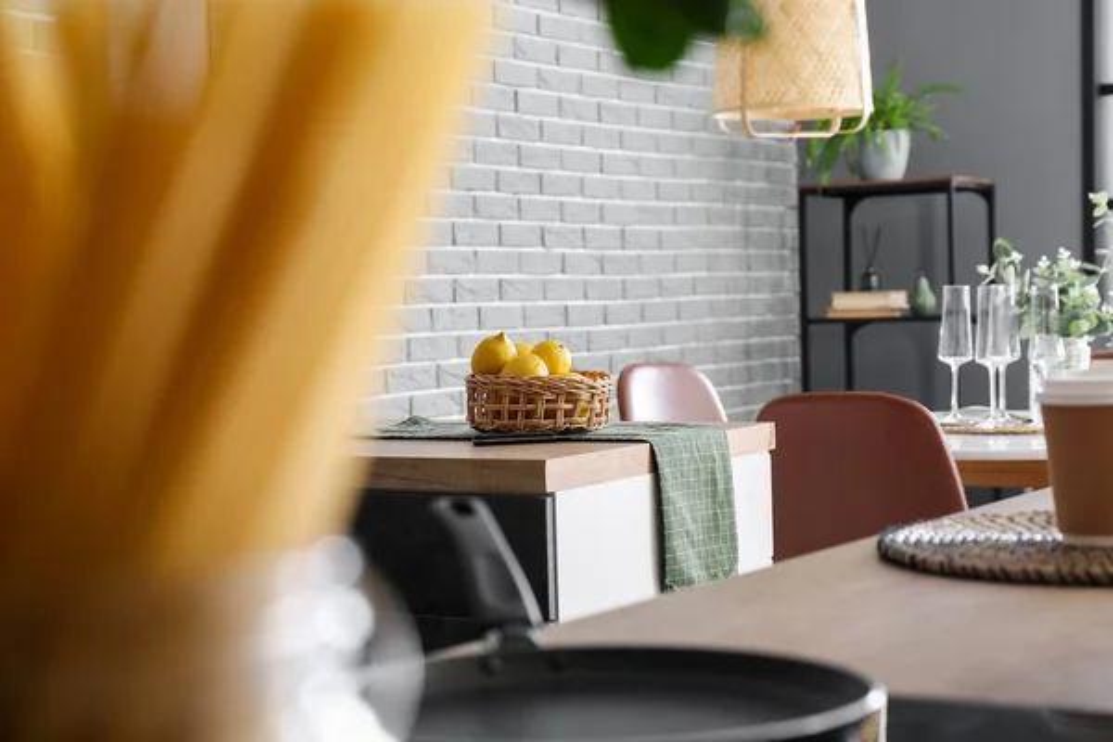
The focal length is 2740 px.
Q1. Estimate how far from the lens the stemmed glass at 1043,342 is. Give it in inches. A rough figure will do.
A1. 180in

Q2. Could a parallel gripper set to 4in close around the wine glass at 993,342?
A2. Yep

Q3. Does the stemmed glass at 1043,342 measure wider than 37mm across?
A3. Yep

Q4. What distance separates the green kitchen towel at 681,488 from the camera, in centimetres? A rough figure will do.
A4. 414cm

